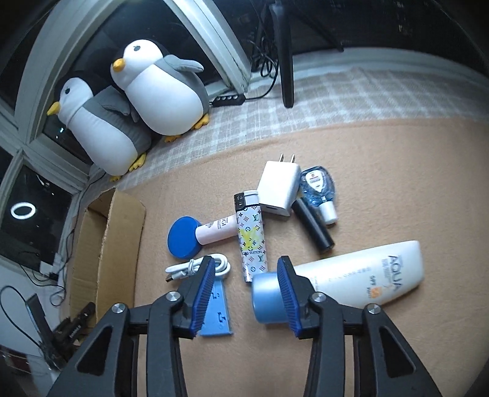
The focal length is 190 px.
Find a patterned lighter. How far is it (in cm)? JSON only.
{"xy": [247, 204], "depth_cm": 16.9}
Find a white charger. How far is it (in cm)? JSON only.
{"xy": [277, 189], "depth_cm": 17.0}
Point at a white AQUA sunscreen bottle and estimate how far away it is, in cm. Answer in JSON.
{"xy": [377, 274], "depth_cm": 10.5}
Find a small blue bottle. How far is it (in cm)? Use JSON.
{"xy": [318, 191], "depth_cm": 16.0}
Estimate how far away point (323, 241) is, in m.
0.144
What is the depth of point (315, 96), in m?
0.233
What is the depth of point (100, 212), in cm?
31.2
